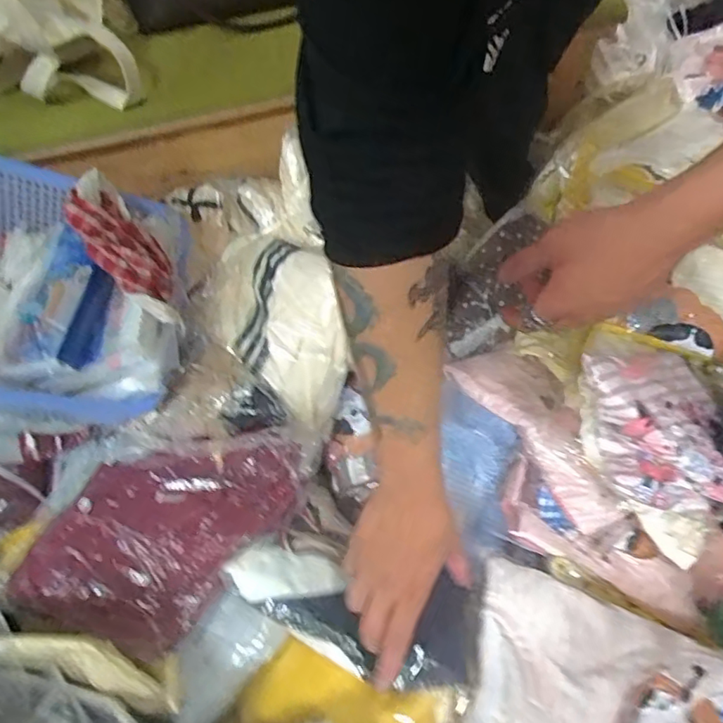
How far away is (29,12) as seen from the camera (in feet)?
1.819

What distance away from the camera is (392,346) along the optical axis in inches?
14.81

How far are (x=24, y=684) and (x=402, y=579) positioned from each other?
11.71 inches

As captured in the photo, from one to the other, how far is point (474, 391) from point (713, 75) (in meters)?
0.645

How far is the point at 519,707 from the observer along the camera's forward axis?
1.444 ft

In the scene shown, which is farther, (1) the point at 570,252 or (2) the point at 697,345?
(2) the point at 697,345

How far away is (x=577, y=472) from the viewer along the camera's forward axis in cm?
56.2

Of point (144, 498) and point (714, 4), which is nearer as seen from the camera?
point (144, 498)

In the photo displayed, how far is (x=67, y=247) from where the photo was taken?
2.013 feet

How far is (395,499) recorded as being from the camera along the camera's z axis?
449 millimetres

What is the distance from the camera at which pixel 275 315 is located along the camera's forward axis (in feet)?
2.109

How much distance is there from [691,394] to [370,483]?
1.203 feet

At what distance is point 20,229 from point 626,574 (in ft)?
2.514

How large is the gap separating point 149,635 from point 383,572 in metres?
0.217

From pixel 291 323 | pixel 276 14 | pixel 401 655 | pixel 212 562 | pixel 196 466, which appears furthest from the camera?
pixel 276 14

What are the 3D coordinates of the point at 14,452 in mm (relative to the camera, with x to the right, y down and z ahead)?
(-416, 109, 662)

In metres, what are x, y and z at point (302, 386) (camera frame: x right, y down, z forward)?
(-0.068, 0.029, 0.643)

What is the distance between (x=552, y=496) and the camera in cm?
59.2

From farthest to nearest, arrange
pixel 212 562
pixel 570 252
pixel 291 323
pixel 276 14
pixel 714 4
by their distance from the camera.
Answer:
pixel 714 4 > pixel 276 14 > pixel 291 323 > pixel 212 562 > pixel 570 252

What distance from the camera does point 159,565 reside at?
50.3cm

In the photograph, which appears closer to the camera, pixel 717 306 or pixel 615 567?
pixel 615 567

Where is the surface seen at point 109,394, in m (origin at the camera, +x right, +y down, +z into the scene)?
(-0.247, 0.032, 0.540)

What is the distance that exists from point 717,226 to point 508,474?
363 mm
